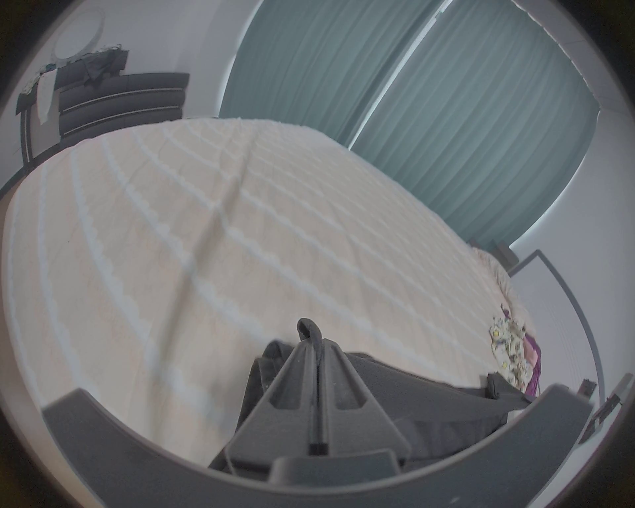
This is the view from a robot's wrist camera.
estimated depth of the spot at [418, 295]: 12.0 in
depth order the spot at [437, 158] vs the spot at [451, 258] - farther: The spot at [437, 158]
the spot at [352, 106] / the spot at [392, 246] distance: 56.5 in
